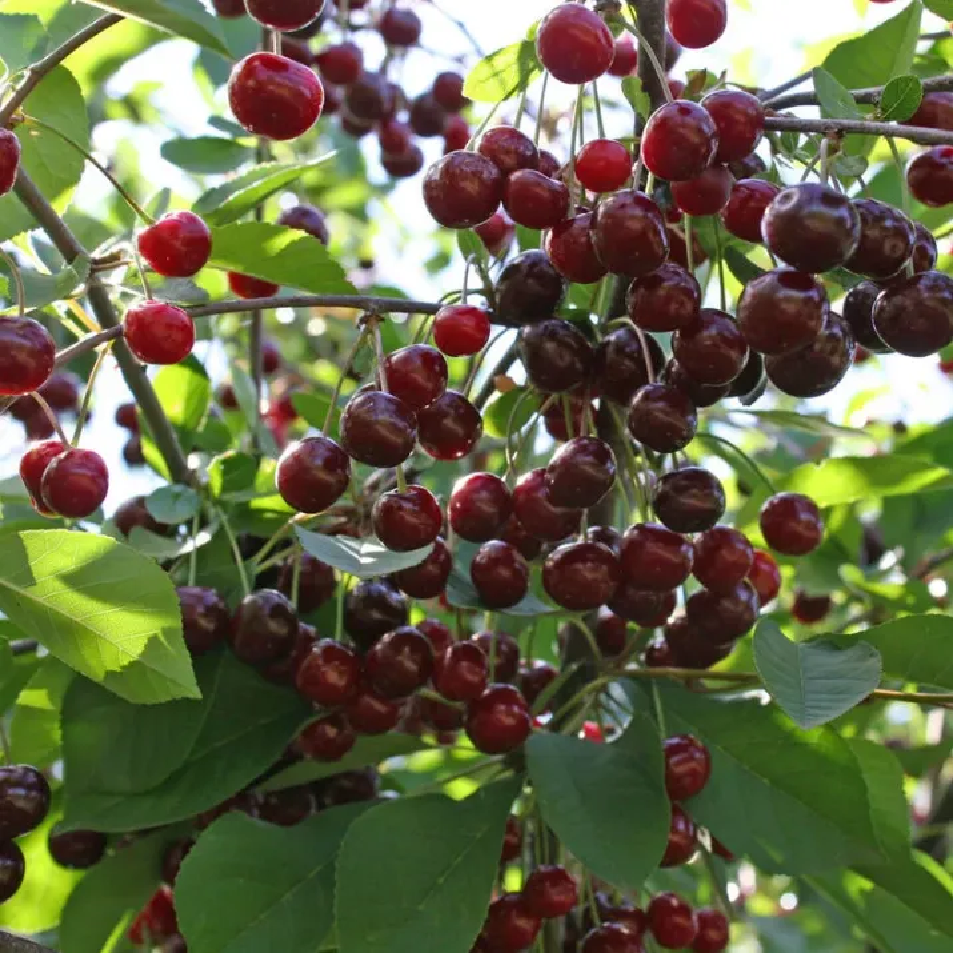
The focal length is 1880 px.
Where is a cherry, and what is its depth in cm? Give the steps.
Location: (812, 227)
Edge pixels: (764, 216), (859, 237)
Apparent span = sqrt((859 - 764)**2 + (237 - 216)**2) = 97 px
Actual span ~ 1.9 cm
Distance = focal length * actual span / apparent span = 1880 * 1.9 / 97 = 36.8 cm
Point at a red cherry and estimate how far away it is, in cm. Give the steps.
Location: (159, 332)
Edge pixels: (123, 319), (192, 344)
Apparent span = sqrt((192 - 123)**2 + (344 - 319)**2) = 73 px
Actual span ~ 1.7 cm
Distance = focal length * actual span / apparent span = 1880 * 1.7 / 73 = 43.8 cm
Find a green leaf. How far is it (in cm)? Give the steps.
Location: (200, 756)
Edge pixels: (67, 788), (301, 703)
Apparent span = sqrt((301 - 67)**2 + (788 - 703)**2) = 249 px
Actual span ~ 6.1 cm
Distance = focal length * actual span / apparent span = 1880 * 6.1 / 249 = 46.1 cm
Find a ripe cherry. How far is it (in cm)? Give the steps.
Location: (275, 96)
Edge pixels: (229, 76), (319, 115)
Apparent span = sqrt((319 - 229)**2 + (115 - 76)**2) = 98 px
Actual span ~ 2.2 cm
Distance = focal length * actual span / apparent span = 1880 * 2.2 / 98 = 42.2 cm
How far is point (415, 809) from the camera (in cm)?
45.3
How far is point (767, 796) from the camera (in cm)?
46.4
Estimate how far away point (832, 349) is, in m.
0.403
